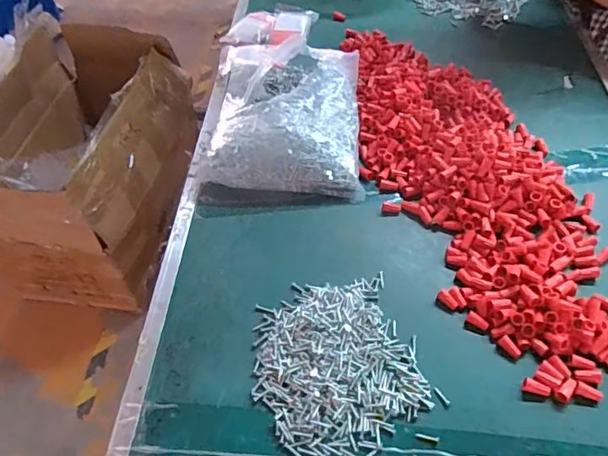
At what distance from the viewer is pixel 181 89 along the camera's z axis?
55.92 inches

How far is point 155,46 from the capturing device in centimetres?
139.2

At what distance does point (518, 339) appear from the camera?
0.477 meters

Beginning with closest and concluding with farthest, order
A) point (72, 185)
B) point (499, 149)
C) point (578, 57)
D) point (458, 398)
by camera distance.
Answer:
1. point (458, 398)
2. point (499, 149)
3. point (578, 57)
4. point (72, 185)

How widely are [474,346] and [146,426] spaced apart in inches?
12.59

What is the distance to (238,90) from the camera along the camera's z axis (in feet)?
2.363

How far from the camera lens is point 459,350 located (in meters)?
0.481

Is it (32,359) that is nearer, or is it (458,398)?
(458,398)

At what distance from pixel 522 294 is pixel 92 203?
905 millimetres

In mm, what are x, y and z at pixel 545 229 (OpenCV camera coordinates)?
(273, 1, 557)

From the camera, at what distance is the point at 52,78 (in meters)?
1.450

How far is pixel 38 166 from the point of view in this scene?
4.242 ft

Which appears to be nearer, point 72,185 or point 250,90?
point 250,90

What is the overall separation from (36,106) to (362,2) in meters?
1.002

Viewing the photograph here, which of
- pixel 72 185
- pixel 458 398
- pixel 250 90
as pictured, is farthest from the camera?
pixel 72 185

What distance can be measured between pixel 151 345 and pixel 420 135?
0.424m

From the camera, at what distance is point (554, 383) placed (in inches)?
17.59

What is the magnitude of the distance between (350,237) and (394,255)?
56 mm

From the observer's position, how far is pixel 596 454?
41.5cm

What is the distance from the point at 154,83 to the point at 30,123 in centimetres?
39.5

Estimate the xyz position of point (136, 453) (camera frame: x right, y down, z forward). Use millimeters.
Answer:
(-149, 200, 437)

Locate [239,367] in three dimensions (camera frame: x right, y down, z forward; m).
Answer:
(-0.063, 0.136, 0.478)
